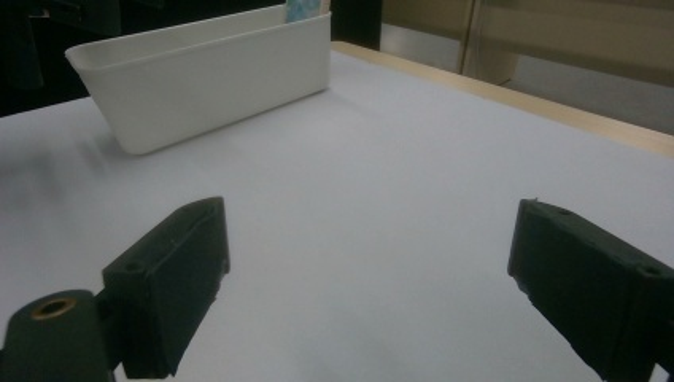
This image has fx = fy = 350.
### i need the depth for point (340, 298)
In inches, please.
~8.6 inches

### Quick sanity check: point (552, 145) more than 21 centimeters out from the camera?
Yes

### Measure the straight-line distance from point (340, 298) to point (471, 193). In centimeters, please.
~14.8 centimeters

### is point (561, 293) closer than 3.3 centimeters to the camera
No

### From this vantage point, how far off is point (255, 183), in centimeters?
~31.5 centimeters

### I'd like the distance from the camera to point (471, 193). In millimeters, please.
~292 millimeters

